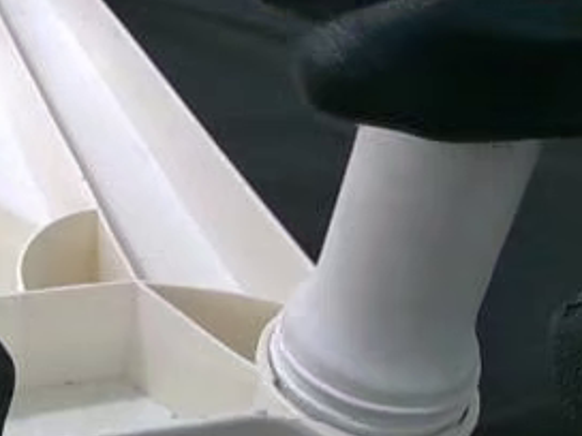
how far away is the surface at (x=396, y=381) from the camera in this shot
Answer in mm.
about 190 millimetres
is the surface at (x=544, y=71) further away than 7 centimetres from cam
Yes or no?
yes
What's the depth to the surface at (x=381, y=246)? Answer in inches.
about 7.1 inches
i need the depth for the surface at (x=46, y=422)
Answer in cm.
about 21.0 centimetres
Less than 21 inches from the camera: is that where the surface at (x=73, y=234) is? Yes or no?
yes
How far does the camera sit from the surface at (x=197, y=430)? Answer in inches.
about 7.1 inches
